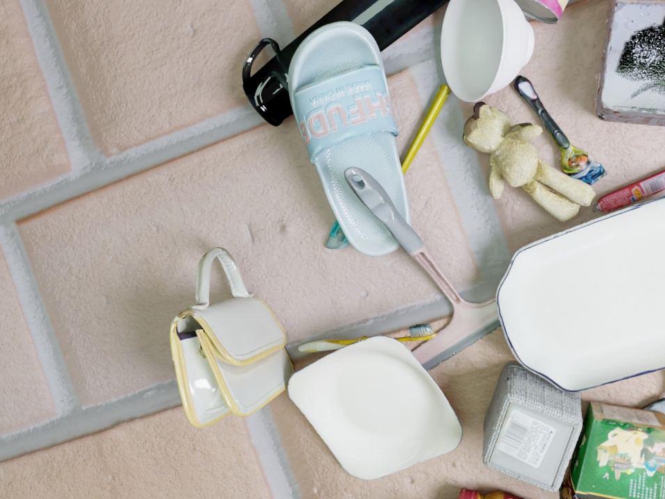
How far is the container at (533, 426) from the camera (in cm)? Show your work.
Edges: (546, 381), (510, 476)
Real size parallel to the image plane ~ 10.5 cm
Size in the image = sqrt((546 - 510)**2 + (476 - 381)**2) = 102 px
Focal length ~ 640 px
Depth = focal length * real size / size in the image = 640 * 10.5 / 102 = 65.9 cm
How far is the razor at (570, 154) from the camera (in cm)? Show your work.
Edges: (513, 83), (596, 182)
Real size parallel to the image plane ~ 13.8 cm
Size in the image = sqrt((596 - 513)**2 + (182 - 83)**2) = 129 px
Depth = focal length * real size / size in the image = 640 * 13.8 / 129 = 68.5 cm
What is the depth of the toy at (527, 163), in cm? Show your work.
Edges: (476, 102), (573, 218)
Real size parallel to the image plane ~ 15.8 cm
Size in the image = sqrt((573 - 476)**2 + (218 - 102)**2) = 151 px
Depth = focal length * real size / size in the image = 640 * 15.8 / 151 = 67.0 cm
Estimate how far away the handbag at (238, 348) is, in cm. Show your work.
Edges: (216, 247), (216, 421)
Real size parallel to the image plane ~ 18.7 cm
Size in the image = 421 - 247 = 174 px
Depth = focal length * real size / size in the image = 640 * 18.7 / 174 = 68.8 cm
